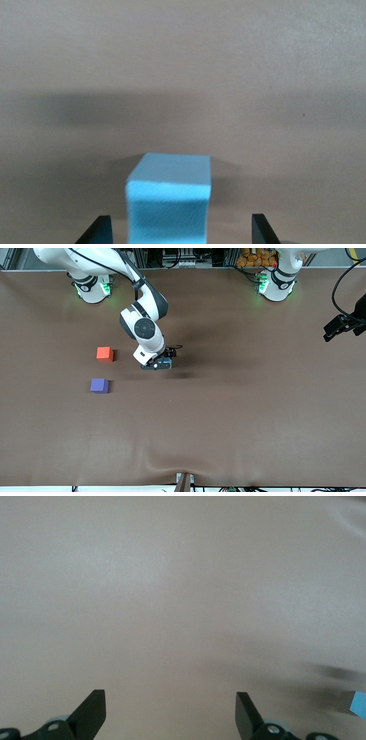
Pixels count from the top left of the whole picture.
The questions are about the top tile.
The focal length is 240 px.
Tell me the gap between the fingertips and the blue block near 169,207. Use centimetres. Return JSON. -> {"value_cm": 1.7}
